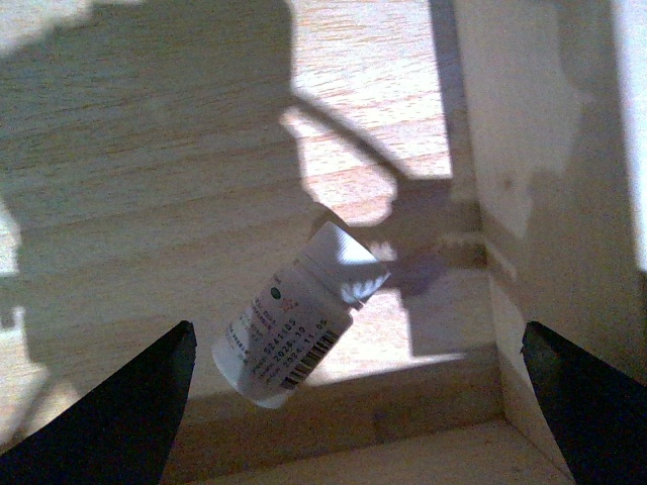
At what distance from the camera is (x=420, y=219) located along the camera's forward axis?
0.142 m

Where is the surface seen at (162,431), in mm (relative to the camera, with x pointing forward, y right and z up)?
(84, -34, -39)

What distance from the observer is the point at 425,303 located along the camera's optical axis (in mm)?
146

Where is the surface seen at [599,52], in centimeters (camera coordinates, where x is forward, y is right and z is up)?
(7.8, 5.4, 3.8)

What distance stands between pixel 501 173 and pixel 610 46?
52mm

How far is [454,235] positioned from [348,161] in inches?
1.82

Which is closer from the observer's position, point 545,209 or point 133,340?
point 545,209

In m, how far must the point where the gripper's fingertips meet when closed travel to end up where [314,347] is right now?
0.013

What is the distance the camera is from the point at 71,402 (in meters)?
0.144

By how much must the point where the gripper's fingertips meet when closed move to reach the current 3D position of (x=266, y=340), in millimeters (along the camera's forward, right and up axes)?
(6, -23, -2)

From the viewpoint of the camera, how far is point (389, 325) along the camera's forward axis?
146 millimetres

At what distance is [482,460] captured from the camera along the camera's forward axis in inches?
5.18

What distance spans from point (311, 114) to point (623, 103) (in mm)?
89

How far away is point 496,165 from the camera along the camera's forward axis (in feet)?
0.416

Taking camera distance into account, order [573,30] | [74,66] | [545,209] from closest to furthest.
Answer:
1. [573,30]
2. [545,209]
3. [74,66]

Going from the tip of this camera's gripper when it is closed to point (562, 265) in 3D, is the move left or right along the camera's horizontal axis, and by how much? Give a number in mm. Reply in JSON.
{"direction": "right", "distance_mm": 54}

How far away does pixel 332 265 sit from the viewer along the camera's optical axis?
111 millimetres

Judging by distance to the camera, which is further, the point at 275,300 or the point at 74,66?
the point at 74,66

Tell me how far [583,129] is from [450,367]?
9.4 cm

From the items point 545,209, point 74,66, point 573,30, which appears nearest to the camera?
point 573,30

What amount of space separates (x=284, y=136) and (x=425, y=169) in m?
0.050

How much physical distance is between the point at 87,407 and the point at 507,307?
12.3 centimetres

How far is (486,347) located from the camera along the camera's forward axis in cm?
14.8

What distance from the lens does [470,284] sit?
0.146m

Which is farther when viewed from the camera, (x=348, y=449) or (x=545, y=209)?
(x=348, y=449)

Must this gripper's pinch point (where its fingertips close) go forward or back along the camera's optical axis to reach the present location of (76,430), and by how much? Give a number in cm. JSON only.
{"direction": "back", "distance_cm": 3.7}

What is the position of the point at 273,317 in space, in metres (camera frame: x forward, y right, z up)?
(0.106, -0.013, -0.019)
